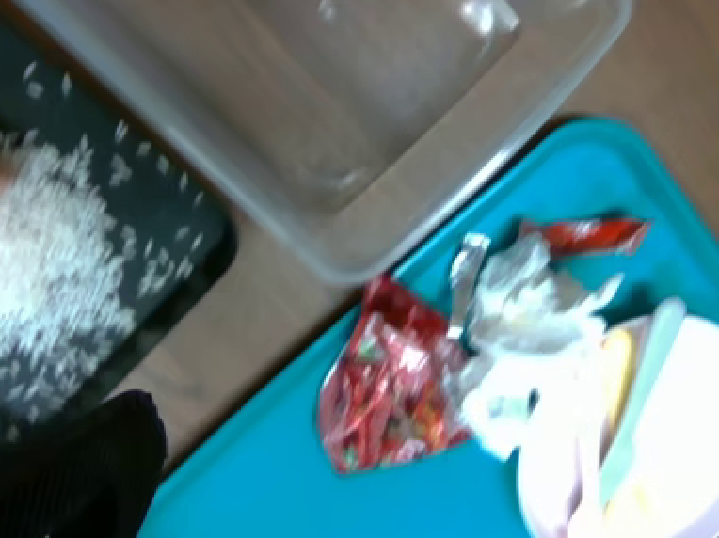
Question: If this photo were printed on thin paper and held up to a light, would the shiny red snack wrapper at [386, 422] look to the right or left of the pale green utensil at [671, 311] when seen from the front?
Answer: Left.

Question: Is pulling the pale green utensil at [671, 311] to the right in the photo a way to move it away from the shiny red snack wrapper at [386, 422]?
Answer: Yes.

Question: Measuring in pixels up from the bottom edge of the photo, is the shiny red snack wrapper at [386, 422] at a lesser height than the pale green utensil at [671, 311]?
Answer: Yes.

